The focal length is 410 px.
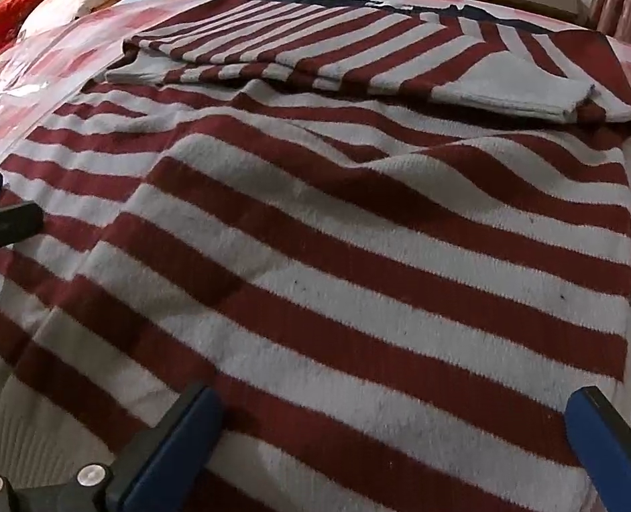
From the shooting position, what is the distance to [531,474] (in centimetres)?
8.8

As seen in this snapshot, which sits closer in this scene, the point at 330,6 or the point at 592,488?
the point at 592,488

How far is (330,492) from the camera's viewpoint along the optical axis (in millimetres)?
95

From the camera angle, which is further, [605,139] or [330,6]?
[330,6]

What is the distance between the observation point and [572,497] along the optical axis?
0.081 m

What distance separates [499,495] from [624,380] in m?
0.056

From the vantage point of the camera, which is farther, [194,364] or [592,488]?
[194,364]

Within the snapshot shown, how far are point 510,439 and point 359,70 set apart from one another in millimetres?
200

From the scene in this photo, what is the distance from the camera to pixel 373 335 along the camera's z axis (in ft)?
0.402

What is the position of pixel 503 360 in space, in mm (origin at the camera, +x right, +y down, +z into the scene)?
(55, 31, 110)

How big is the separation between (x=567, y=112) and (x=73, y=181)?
0.266 m

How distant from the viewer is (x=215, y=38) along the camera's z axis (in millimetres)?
283

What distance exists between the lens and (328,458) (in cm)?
10.1

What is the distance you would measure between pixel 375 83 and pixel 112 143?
15.1 centimetres

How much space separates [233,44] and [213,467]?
0.269 meters

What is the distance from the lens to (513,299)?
0.123 meters

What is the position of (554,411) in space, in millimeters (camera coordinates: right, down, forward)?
(67, 46, 98)

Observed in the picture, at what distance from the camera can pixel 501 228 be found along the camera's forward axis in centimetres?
14.3

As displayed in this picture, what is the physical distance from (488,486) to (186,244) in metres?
0.127

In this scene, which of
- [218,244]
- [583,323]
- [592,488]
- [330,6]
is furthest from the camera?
[330,6]

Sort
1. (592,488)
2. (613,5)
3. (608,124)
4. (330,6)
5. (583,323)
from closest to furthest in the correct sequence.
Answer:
(592,488) < (583,323) < (608,124) < (330,6) < (613,5)

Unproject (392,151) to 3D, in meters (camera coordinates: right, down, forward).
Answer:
(0.033, -0.047, 0.177)

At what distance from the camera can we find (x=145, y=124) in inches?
8.24
